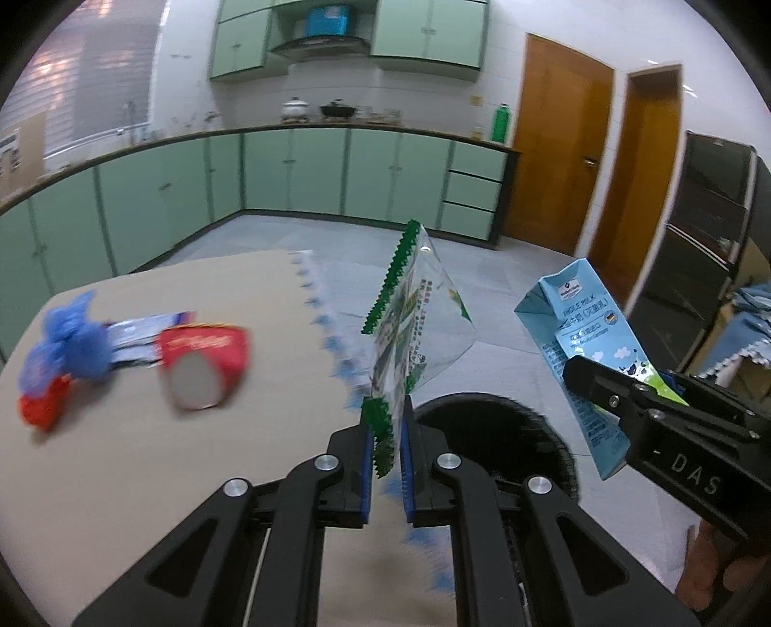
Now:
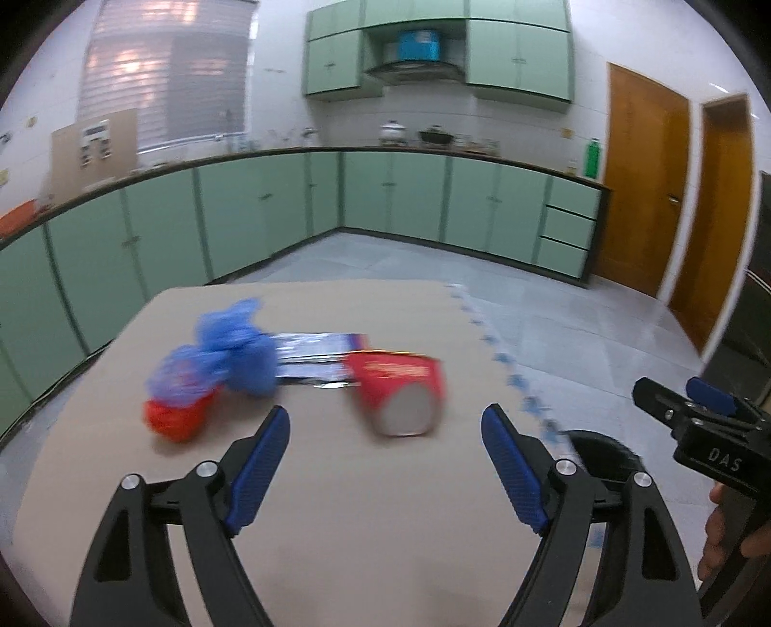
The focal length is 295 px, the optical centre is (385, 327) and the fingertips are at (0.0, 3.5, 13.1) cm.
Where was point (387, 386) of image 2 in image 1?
[173, 359]
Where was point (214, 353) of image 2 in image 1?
[53, 344]
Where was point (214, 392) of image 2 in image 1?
[60, 381]
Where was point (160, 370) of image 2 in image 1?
[24, 366]
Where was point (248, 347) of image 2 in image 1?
[75, 336]
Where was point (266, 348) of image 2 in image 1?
[93, 336]
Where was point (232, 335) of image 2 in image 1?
[64, 327]
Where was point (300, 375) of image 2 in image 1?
[130, 358]
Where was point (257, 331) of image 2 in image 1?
[82, 320]
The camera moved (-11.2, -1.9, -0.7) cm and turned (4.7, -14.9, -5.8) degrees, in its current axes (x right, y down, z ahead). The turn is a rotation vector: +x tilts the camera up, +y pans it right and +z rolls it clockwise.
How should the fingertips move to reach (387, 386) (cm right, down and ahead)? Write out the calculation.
Same point in image 1: (173, 359)
Lens distortion: too large to triangulate
Depth ~ 21.6 cm
Right of the camera = (x - centre x) * depth / focal length = (387 - 385) * 21.6 / 295 = 0.1 cm
Down from the camera = (y - centre y) * depth / focal length = (386 - 327) * 21.6 / 295 = 4.3 cm
From the fingertips = (right, down, depth) - fingertips = (0.1, 4.3, 21.6) - (0.0, 3.5, 13.1) = (0.1, 0.8, 8.5) cm
Would closing now pinch that exact spot? no
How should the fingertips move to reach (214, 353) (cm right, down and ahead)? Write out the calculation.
Same point in image 1: (53, 344)
Lens distortion: too large to triangulate
Depth ~ 20.1 cm
Right of the camera ~ -13.3 cm
Down from the camera ~ 2.0 cm
From the fingertips = (right, down, depth) - fingertips = (-13.3, 2.0, 20.1) - (0.0, 3.5, 13.1) = (-13.3, -1.5, 7.0) cm
Would closing now pinch that exact spot? no
